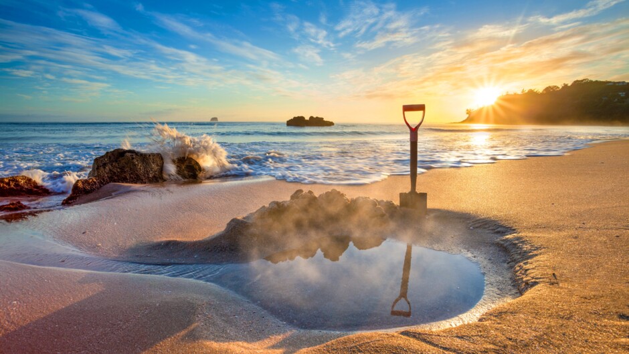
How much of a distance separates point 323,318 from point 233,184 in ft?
14.6

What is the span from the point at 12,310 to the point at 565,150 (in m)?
12.9

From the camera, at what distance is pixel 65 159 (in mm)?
9023

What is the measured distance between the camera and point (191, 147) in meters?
7.12

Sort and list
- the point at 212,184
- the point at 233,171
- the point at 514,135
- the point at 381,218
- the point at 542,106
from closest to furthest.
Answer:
the point at 381,218
the point at 212,184
the point at 233,171
the point at 514,135
the point at 542,106

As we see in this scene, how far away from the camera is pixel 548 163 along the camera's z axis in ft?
23.8

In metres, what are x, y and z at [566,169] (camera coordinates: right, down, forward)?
(4.96, -0.15, 6.15)

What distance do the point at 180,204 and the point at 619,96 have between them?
2443 inches

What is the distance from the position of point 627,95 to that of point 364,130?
139ft

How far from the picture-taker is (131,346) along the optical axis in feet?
4.70

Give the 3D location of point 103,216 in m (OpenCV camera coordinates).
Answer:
(-2.47, 0.46, 3.65)

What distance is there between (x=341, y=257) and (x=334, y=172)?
4459 millimetres

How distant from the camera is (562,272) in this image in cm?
193

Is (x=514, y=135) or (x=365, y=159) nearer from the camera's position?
(x=365, y=159)

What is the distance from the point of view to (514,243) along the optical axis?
2.59 metres

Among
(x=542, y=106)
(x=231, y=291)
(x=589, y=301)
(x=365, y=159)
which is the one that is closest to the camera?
(x=589, y=301)

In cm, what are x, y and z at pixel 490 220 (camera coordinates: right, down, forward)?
(181, 45, 320)

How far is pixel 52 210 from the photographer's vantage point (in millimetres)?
4027

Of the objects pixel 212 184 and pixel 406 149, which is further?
pixel 406 149

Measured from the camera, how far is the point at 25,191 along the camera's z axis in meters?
5.36

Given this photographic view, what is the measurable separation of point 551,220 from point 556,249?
842 millimetres

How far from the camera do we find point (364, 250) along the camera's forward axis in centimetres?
266

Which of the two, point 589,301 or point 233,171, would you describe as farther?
point 233,171
